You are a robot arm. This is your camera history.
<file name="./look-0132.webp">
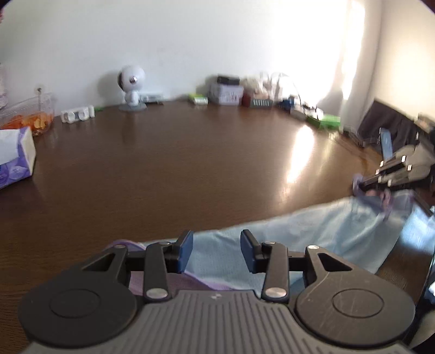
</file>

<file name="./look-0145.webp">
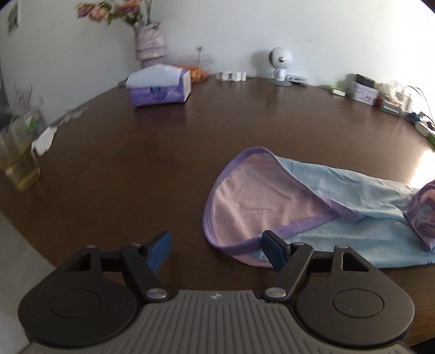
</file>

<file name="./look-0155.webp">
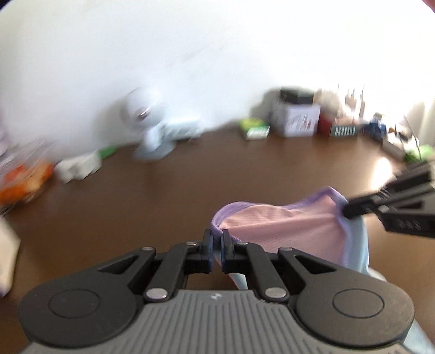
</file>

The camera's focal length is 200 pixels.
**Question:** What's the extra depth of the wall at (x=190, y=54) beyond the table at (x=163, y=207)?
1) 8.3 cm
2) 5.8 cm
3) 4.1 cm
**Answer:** 1

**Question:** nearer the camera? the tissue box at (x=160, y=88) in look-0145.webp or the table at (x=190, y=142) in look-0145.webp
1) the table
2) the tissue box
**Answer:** 1

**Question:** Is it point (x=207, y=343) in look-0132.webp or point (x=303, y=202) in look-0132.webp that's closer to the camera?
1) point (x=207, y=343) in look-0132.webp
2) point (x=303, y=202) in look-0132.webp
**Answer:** 1

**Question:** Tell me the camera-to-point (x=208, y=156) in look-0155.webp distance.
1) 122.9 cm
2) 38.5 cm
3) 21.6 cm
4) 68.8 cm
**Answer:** 2

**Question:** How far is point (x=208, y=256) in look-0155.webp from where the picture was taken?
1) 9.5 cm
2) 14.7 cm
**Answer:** 1

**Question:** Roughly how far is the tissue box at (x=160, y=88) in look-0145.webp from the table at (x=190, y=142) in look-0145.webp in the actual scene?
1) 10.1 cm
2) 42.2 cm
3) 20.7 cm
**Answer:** 3

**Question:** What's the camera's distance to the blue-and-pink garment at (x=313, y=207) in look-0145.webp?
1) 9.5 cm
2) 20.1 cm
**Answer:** 2

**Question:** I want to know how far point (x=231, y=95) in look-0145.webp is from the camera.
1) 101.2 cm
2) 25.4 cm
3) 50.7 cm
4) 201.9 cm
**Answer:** 3

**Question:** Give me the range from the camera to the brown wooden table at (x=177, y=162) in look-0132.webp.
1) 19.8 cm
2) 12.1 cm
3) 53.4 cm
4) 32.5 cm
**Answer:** 4

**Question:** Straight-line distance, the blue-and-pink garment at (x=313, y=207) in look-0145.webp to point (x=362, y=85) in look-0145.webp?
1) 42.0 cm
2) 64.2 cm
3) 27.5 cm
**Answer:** 2

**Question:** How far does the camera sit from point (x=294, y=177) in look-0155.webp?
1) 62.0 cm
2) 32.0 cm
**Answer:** 2

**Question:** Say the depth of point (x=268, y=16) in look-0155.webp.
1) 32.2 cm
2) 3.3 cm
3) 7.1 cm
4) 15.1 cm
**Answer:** 1

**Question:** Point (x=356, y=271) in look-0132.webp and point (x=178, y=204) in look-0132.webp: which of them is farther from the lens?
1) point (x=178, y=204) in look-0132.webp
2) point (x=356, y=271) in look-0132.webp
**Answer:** 1

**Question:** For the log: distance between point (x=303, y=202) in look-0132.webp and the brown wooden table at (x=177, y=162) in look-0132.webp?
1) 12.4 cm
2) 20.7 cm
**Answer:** 2

